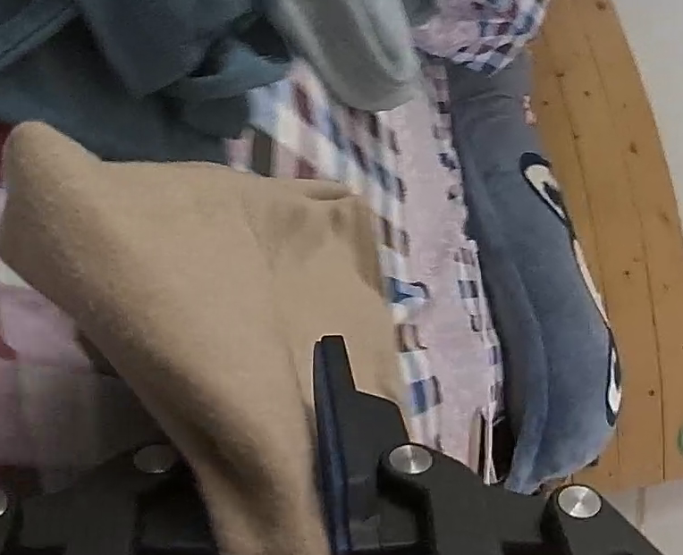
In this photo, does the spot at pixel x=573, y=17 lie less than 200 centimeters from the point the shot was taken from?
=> yes
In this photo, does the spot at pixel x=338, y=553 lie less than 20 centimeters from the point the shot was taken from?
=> yes
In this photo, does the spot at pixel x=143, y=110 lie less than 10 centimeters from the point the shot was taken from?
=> no
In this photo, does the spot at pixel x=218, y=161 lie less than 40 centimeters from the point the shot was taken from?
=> yes
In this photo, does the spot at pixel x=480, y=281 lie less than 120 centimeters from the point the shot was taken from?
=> yes
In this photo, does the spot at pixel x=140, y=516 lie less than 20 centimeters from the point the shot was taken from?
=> yes
